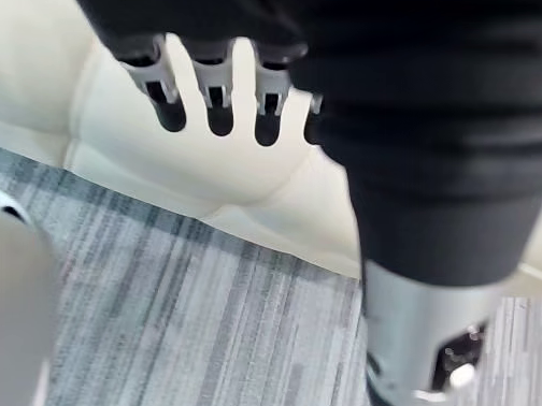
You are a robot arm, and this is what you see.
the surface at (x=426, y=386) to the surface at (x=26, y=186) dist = 24.2 in.
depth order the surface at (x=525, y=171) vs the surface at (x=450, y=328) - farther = The surface at (x=450, y=328).
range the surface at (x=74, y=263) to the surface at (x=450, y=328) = 23.4 in.
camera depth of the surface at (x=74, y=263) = 21.3 in.
